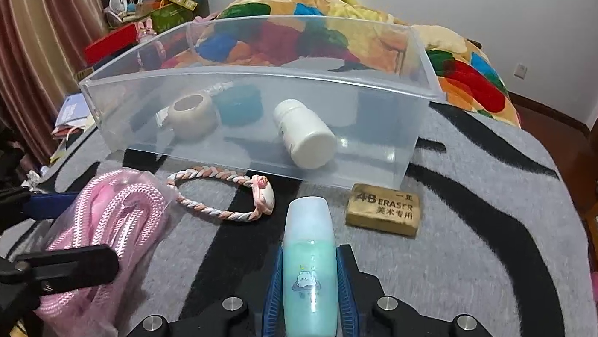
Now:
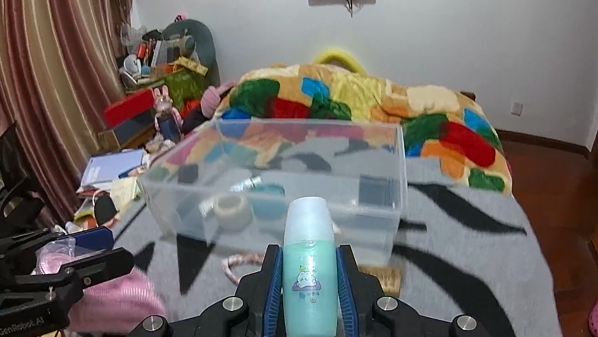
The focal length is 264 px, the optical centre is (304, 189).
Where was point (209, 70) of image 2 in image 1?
[198, 5]
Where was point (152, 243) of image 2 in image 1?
[97, 163]
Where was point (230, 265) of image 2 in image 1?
[178, 181]
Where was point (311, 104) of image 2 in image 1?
[303, 30]
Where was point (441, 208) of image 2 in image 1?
[462, 132]
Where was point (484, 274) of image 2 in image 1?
[522, 217]
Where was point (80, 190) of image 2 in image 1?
[55, 131]
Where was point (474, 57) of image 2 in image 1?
[482, 13]
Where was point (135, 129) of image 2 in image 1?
hidden
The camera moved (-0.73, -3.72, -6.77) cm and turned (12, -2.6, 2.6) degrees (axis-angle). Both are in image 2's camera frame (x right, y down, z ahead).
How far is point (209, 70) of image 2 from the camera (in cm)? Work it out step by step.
Same point in image 1: (198, 5)
Lens distortion: too large to triangulate
Depth: about 166.2 cm
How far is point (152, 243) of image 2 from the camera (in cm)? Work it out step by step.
Same point in image 1: (97, 163)
Lens distortion: too large to triangulate
Depth: about 26.6 cm
